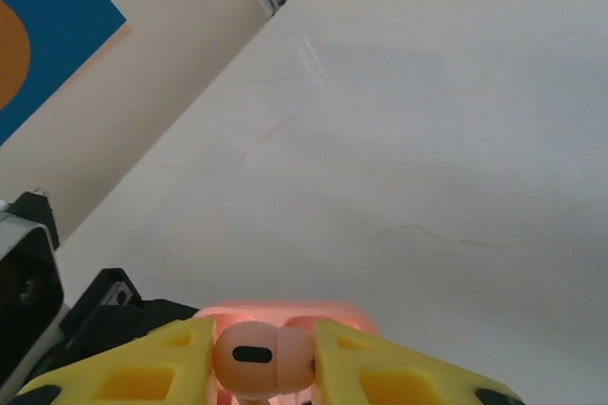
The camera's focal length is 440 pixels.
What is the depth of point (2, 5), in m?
0.529
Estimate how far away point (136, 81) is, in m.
0.664
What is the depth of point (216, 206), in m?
0.475
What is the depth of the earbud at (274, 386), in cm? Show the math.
True size ≈ 1.7 cm
Endpoints: (223, 386), (309, 386)
Apparent size = 309 − 223 = 86 px
Depth = focal length × true size ÷ apparent size = 440 × 1.7 ÷ 86 = 8.7 cm
